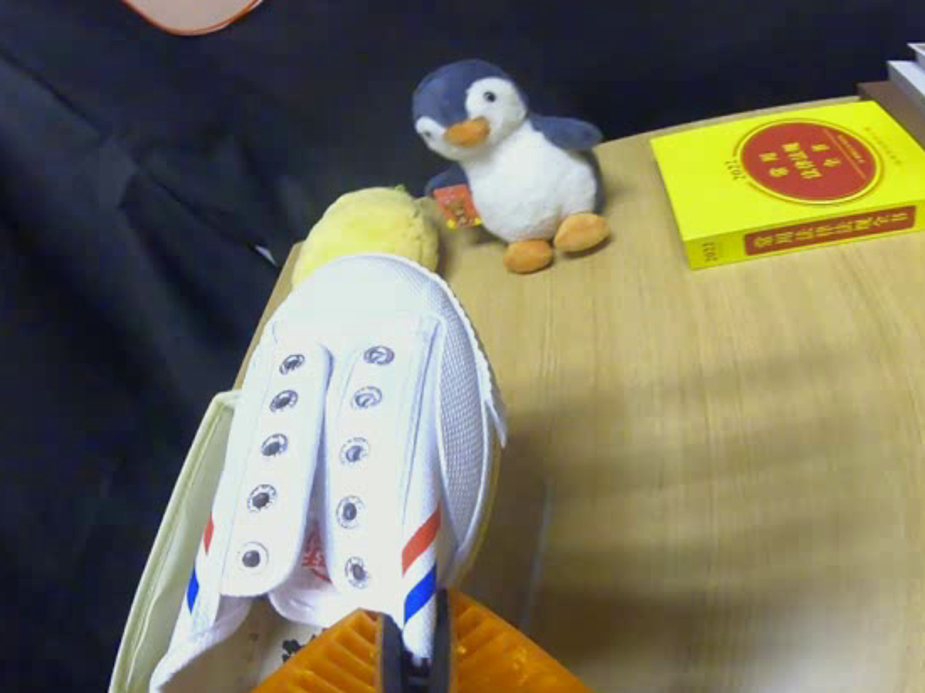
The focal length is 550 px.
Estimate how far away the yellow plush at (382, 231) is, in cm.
53.7
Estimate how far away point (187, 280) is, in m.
0.954
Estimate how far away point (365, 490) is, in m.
0.132
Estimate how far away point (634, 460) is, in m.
0.341
